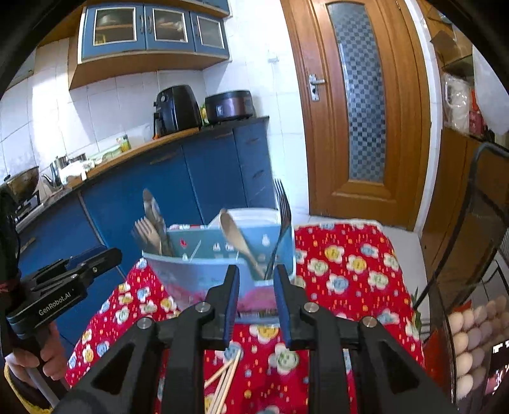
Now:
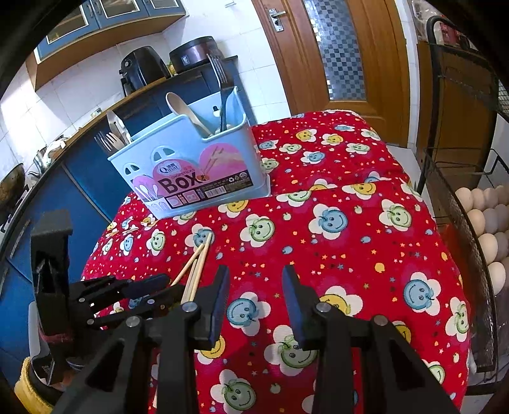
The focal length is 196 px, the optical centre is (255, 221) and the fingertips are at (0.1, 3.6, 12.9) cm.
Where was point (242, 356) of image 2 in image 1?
out of view
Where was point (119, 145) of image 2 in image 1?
[155, 238]
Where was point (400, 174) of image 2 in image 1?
[407, 312]
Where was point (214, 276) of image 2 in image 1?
[242, 390]
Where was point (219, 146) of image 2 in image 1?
[266, 288]
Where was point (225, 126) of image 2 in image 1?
[272, 264]
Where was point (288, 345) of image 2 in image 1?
out of view
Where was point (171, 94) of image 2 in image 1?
[224, 213]
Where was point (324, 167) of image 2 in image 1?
[346, 299]
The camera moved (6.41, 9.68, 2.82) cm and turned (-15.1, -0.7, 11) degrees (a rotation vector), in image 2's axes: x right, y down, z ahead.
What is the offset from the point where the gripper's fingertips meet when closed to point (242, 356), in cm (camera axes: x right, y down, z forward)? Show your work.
Match in image 1: out of view, so can't triangulate
Estimated depth ≈ 12.9 cm
Right of the camera ≈ -1.0 cm
Down from the camera ≈ 10.9 cm
Offset = (right, down, depth) − fingertips = (-1.0, 10.9, 12.9) − (0.1, 3.6, 12.9) = (-1.1, 7.3, 0.0) cm
Between the fingers? no
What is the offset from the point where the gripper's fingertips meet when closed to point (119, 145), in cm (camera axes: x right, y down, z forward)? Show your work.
Match in image 1: (155, 238)
Lens distortion: too large to triangulate
Estimated depth ≈ 22.3 cm
Right of the camera ≈ -20.2 cm
Down from the camera ≈ -11.2 cm
Offset = (right, down, depth) − fingertips = (-20.2, -11.2, 22.3) − (0.1, 3.6, 12.9) = (-20.3, -14.8, 9.4) cm
Between the fingers? no
